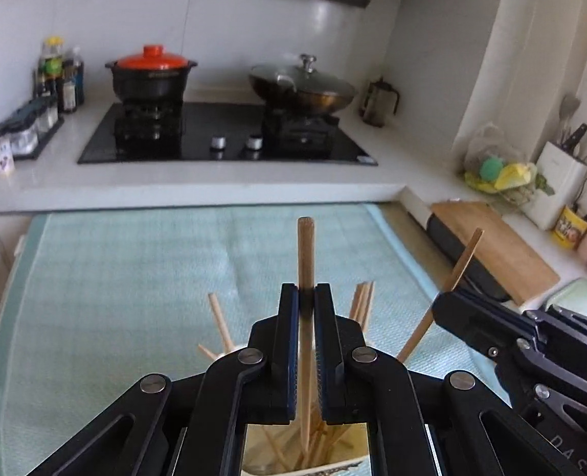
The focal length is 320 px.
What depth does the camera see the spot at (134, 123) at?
68.6 cm.
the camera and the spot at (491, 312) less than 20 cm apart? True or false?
True.
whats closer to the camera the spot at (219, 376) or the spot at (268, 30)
The spot at (219, 376).
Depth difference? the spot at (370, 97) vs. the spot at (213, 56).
17.0 cm.
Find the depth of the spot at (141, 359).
36.1 cm.
